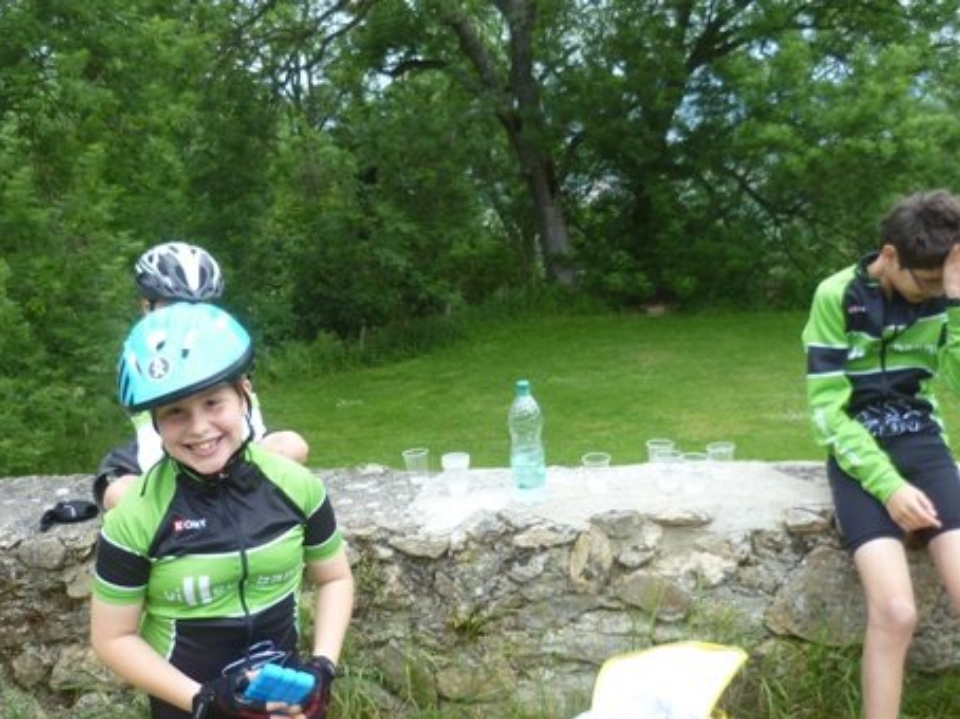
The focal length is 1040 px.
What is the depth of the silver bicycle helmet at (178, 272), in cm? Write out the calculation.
Edge pixels: (134, 272), (222, 272)
Physical span: about 27.2 cm
Apparent span = 222 - 134 = 88 px
Distance = focal length * physical span / apparent span = 1040 * 27.2 / 88 = 321.5 cm
